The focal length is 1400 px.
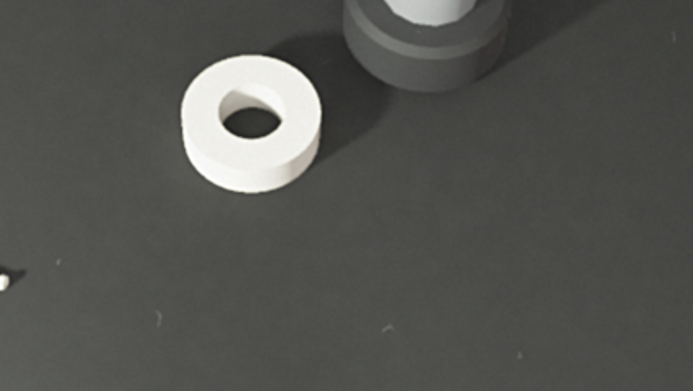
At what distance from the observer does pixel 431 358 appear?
2.050 feet

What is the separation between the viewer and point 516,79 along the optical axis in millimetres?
705

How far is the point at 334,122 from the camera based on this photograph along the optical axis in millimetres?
688

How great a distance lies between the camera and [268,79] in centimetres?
67.7

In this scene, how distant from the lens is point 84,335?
0.625m

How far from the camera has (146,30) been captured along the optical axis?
2.338 feet
